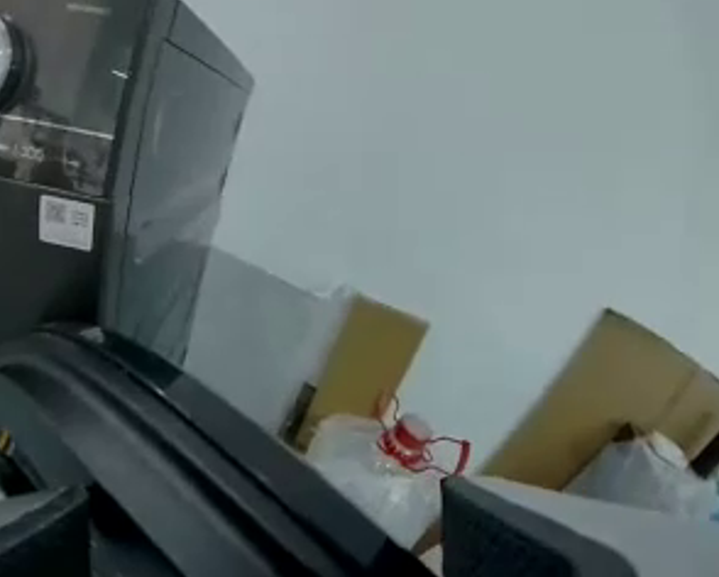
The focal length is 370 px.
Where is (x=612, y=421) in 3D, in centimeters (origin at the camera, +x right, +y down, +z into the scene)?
(65.5, 32.3, 86.1)

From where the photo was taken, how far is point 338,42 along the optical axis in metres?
0.771

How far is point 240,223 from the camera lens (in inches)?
37.34

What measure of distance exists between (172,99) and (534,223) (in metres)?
0.767

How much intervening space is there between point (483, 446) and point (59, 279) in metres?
1.045

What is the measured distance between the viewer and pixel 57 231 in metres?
0.191

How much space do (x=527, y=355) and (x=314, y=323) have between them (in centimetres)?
52.4

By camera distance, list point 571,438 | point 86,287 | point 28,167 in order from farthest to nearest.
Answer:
point 571,438 > point 86,287 > point 28,167

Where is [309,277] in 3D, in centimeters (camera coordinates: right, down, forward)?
(-12.8, -2.9, 95.3)

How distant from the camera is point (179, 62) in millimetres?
228

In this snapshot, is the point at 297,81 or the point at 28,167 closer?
the point at 28,167

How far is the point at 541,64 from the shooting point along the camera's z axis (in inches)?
27.84

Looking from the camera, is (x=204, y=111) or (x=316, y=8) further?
(x=316, y=8)

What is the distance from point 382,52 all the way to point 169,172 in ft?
2.192

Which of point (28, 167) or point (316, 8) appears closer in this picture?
point (28, 167)

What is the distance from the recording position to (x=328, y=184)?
2.864ft

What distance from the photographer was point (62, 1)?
0.138 meters

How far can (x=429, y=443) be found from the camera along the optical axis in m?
0.616

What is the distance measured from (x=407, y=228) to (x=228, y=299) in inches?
17.10

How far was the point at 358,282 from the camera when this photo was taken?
3.038 ft

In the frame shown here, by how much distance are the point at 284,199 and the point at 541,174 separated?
0.590 meters

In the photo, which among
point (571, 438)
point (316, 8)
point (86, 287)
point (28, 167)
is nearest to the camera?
point (28, 167)

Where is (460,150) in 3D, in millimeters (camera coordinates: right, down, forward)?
(225, -297, 794)
